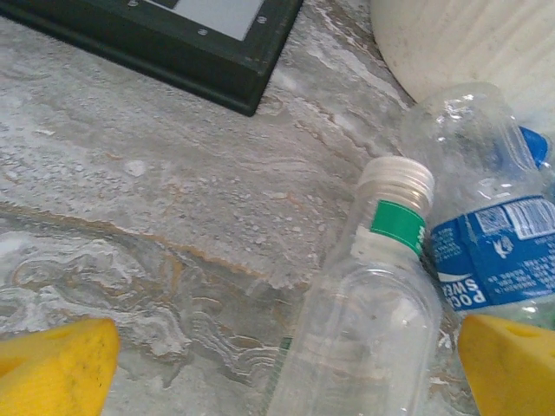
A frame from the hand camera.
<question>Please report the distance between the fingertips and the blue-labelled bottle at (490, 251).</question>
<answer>4.8in</answer>
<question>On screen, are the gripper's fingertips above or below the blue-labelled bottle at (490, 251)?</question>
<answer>below</answer>
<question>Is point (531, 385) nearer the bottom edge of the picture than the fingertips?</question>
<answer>yes</answer>
